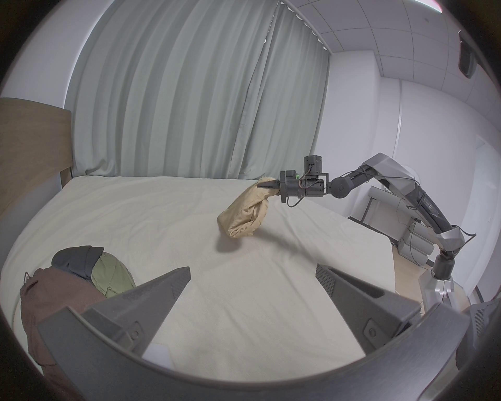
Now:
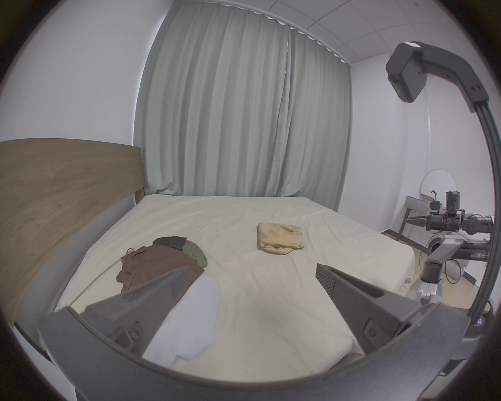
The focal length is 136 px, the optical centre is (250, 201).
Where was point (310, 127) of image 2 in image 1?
[282, 104]
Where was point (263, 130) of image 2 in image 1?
[229, 98]
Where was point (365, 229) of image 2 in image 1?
[342, 218]
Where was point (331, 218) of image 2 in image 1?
[305, 206]
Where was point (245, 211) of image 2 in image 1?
[202, 196]
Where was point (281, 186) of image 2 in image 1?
[245, 166]
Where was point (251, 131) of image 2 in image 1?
[214, 97]
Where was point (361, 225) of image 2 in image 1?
[335, 214]
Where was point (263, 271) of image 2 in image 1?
[245, 304]
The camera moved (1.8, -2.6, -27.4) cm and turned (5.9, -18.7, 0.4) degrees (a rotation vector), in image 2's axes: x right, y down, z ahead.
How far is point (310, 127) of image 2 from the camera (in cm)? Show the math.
Same point in image 1: (282, 104)
Lens distortion: too large to triangulate
Depth by eye ≈ 154.2 cm
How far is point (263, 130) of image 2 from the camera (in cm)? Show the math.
Same point in image 1: (229, 98)
Lens distortion: too large to triangulate
Depth by eye ≈ 140.2 cm
